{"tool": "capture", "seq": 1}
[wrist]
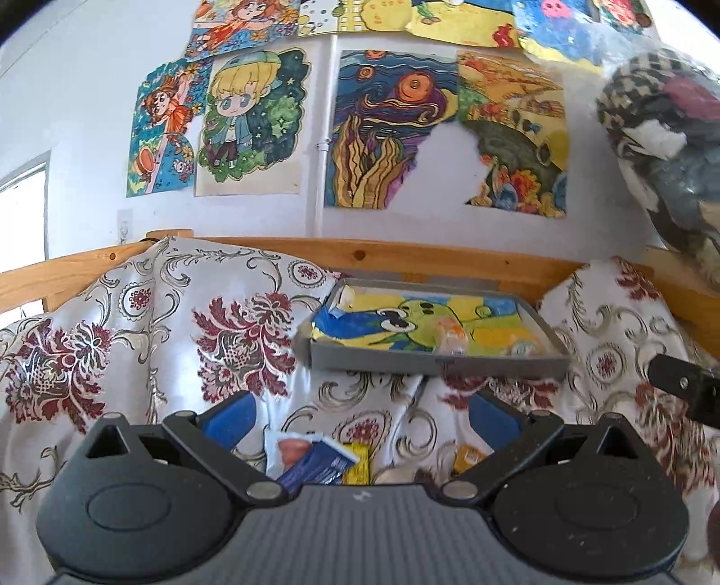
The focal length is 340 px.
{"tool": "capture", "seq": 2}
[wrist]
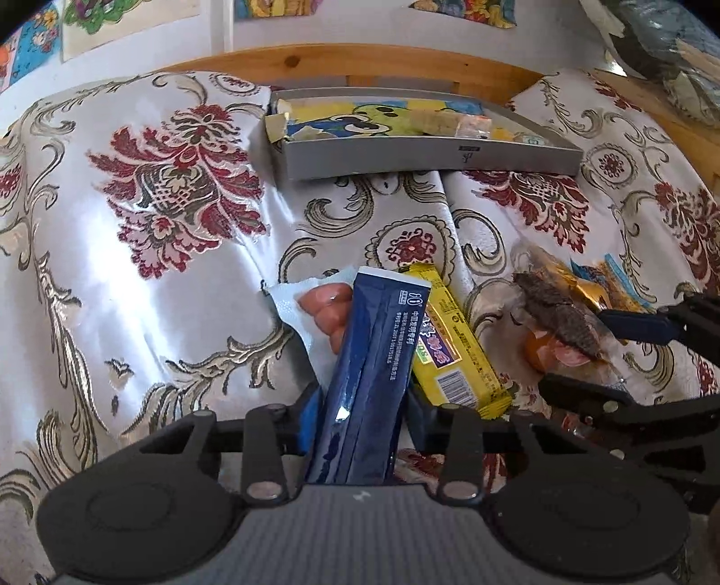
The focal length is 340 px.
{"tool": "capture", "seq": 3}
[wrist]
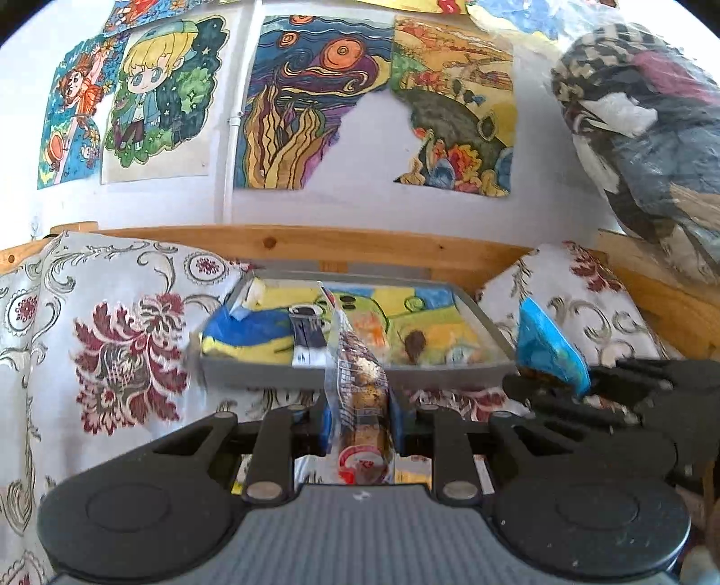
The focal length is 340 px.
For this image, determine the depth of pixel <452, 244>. Its depth is about 21.9 in.
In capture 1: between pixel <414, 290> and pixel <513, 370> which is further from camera Pixel <414, 290> is the more distant one.
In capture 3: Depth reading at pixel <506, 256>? The camera is 22.5 in from pixel <506, 256>.
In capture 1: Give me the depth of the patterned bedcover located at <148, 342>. Approximately 14.0 in.
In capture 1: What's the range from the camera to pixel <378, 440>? Estimated at 13.2 in.
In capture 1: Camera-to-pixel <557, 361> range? Somewhere near 15.3 in.
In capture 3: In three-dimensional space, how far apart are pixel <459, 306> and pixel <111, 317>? 20.2 in
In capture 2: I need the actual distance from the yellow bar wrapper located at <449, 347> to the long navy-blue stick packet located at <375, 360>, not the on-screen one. ~2.2 in
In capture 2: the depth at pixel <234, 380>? About 6.3 in from the camera.
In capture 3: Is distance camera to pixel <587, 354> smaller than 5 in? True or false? False.
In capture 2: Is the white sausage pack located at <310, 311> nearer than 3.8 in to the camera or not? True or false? False.
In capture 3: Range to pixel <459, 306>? Its depth is about 21.4 in.
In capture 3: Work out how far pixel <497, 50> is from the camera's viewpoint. 19.7 in or so.
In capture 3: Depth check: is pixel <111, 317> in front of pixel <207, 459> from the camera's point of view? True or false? False.
